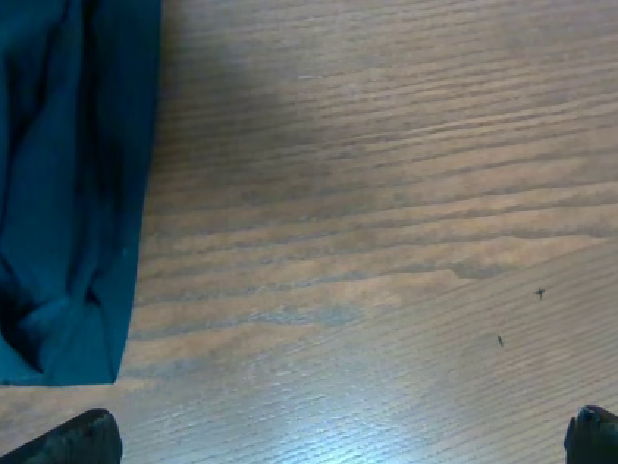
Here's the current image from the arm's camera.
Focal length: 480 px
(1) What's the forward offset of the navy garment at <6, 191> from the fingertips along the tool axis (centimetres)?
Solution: 9.6 cm forward.
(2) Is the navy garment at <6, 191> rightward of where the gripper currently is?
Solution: nope
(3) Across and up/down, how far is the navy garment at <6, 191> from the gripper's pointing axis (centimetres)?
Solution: 12.3 cm left, 2.0 cm up.
